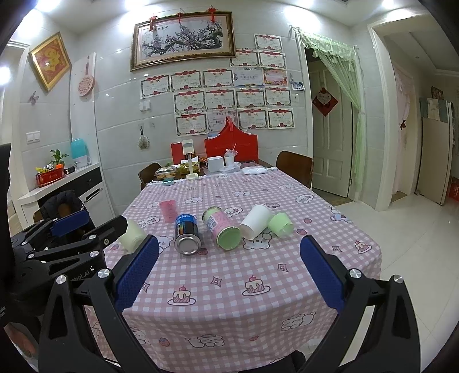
(1) Would a coin placed midway between the pink cup at 168,207 and the white paper cup at 257,219 be on the left of the white paper cup at 257,219 in the photo?
Solution: yes
(2) To find the white paper cup at 257,219 in the image after spotting the pink cup at 168,207, should I look left or right?
Solution: right
